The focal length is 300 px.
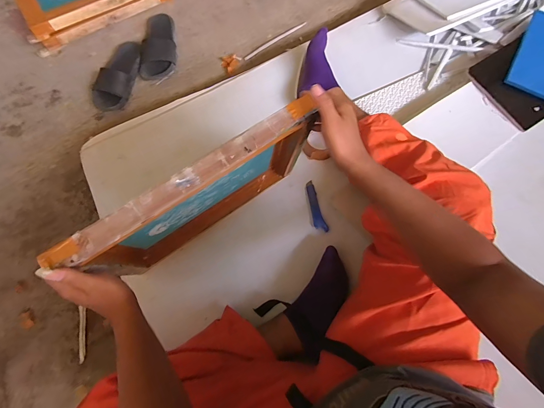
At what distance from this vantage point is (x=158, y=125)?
81.2cm

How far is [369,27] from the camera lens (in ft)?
3.04

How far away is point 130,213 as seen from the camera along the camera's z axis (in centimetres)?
41.4

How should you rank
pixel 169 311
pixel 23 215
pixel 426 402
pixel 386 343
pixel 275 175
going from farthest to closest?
1. pixel 23 215
2. pixel 275 175
3. pixel 169 311
4. pixel 386 343
5. pixel 426 402

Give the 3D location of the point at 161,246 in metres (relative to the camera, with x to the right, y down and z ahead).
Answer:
(-0.263, 0.102, 0.711)

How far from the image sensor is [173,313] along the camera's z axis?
0.68 metres

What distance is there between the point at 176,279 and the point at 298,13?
98.6 centimetres

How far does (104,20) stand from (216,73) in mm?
431

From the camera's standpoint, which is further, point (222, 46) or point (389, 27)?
point (222, 46)

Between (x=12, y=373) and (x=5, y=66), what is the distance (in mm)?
915

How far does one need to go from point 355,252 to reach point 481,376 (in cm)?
31.6

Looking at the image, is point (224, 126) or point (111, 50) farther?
point (111, 50)

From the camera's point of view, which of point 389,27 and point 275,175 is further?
point 389,27

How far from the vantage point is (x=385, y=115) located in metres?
0.72

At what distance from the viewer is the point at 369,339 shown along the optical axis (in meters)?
0.54

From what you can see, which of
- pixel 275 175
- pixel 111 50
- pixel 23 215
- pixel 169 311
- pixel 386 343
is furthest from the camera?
pixel 111 50

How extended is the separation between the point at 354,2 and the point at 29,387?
147.5 centimetres

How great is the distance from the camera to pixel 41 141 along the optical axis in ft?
2.94

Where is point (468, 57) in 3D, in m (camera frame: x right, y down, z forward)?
(0.555, -0.413, 0.841)

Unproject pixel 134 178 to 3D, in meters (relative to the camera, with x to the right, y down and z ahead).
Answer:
(-0.367, -0.067, 0.790)

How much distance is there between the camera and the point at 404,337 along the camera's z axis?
52.4 centimetres

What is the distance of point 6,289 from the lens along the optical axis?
2.363ft

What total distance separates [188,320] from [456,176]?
638mm
